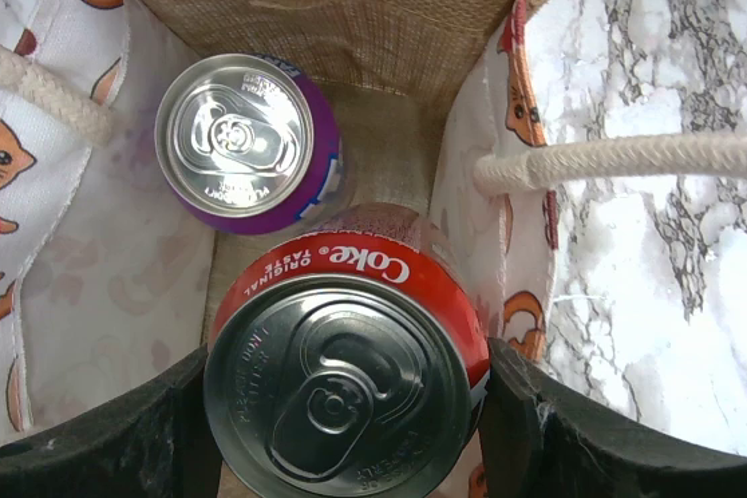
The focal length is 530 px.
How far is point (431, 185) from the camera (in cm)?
28.2
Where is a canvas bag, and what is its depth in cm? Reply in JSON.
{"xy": [79, 261], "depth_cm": 18.4}
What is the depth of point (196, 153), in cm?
17.6
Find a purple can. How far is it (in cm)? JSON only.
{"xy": [249, 151], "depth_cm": 17.5}
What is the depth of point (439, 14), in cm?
15.7
